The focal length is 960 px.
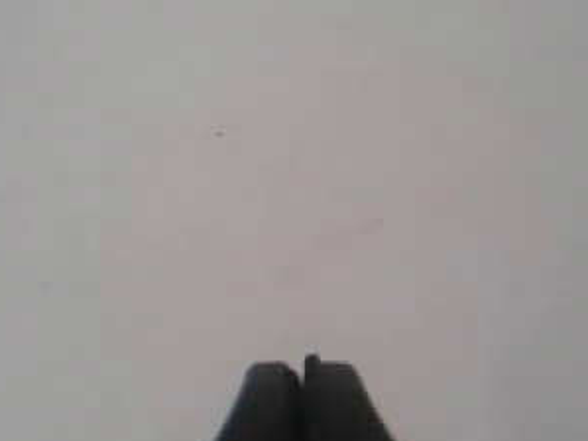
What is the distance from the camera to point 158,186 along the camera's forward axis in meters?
0.357

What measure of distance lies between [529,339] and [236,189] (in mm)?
117

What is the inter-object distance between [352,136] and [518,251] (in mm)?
78

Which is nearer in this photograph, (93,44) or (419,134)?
(419,134)

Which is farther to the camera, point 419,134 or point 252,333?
point 419,134

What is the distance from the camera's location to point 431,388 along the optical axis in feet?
0.965

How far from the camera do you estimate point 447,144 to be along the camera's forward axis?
14.23 inches

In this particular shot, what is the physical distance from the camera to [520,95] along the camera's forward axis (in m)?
0.376

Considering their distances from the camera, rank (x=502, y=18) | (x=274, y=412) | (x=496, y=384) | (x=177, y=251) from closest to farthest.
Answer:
(x=274, y=412)
(x=496, y=384)
(x=177, y=251)
(x=502, y=18)

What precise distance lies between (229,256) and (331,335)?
0.159 feet

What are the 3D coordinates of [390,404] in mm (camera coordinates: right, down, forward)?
(29, 55, 291)

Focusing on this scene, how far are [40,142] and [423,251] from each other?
0.157 metres

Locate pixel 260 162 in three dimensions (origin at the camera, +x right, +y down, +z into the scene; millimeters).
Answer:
(-13, -22, 361)

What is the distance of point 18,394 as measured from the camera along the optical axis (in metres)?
0.304

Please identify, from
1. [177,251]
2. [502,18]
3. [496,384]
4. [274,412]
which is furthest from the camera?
[502,18]

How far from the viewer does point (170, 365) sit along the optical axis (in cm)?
30.6

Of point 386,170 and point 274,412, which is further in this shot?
point 386,170

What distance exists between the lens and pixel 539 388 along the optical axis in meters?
0.292

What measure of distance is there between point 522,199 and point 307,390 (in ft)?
0.812

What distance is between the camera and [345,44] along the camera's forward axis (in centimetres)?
40.0

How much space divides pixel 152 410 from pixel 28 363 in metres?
0.046

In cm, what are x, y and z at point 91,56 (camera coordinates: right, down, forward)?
(-8.6, -7.0, 40.8)

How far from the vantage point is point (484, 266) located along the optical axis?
32.4 cm
